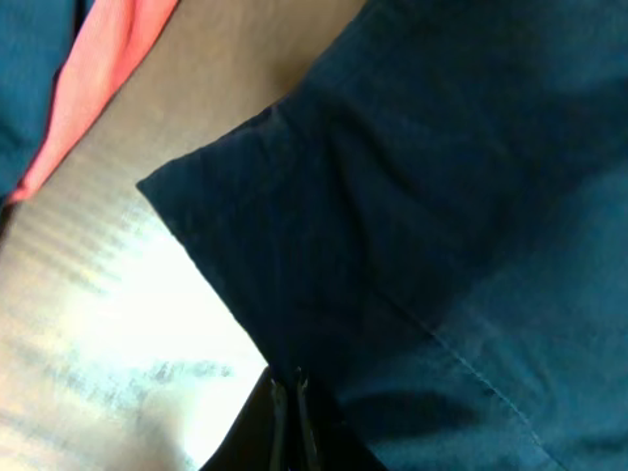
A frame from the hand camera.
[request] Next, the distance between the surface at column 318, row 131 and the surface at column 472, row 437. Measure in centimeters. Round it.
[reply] 15 centimeters
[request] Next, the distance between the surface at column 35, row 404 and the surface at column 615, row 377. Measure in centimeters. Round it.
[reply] 26 centimeters
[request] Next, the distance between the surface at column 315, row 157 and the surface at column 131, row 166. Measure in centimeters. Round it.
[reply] 7 centimeters
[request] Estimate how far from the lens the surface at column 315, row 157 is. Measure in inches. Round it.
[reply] 6 inches
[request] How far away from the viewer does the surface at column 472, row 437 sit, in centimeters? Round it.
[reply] 19 centimeters
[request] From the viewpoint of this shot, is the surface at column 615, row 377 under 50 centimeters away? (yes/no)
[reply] yes
